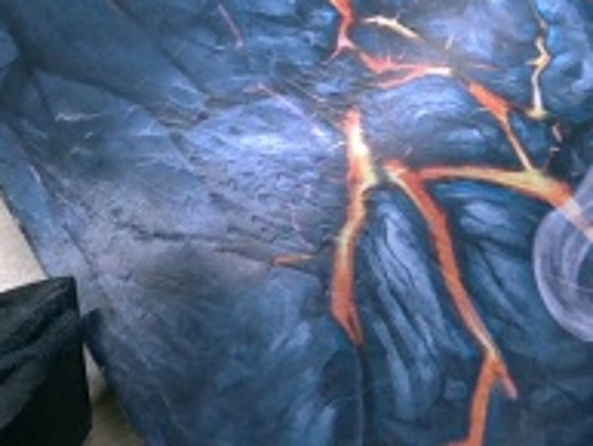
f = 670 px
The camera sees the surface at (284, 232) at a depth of 10 cm.
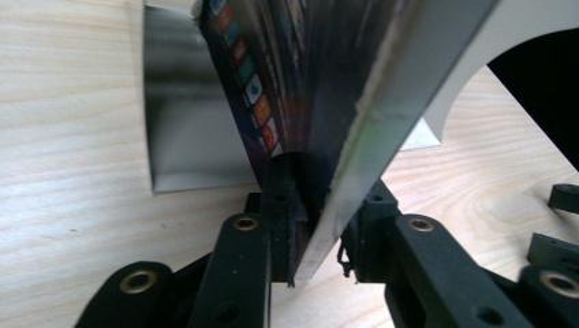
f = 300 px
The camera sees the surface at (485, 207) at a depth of 23 cm.
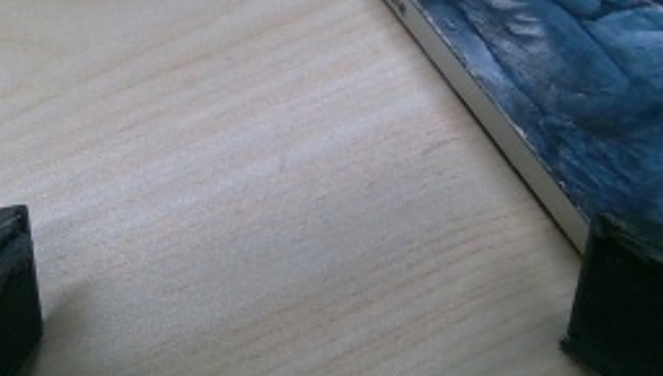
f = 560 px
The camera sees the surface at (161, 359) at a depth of 9 cm.
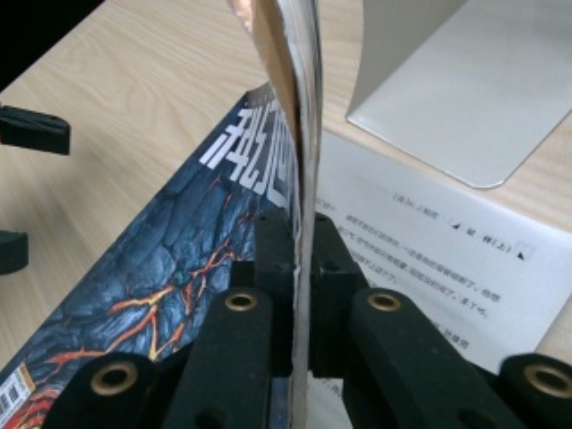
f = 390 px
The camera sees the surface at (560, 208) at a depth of 16 cm.
